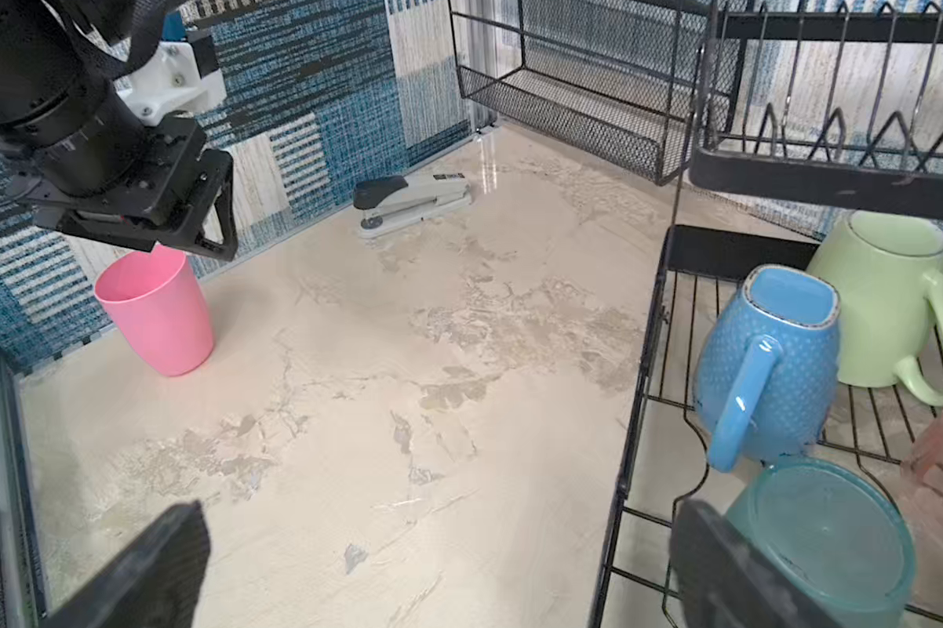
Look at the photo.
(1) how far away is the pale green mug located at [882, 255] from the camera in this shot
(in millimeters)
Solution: I'd say 353 millimeters.
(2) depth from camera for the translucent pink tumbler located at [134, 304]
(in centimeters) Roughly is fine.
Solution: Roughly 46 centimeters from the viewpoint.
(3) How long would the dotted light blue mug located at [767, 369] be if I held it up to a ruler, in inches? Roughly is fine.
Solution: It comes to about 5 inches.
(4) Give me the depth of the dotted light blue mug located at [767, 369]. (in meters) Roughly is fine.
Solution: The camera is 0.32 meters from the dotted light blue mug located at [767, 369].
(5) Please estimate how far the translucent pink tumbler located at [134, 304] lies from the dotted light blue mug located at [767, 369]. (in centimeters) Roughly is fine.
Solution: The distance is about 49 centimeters.
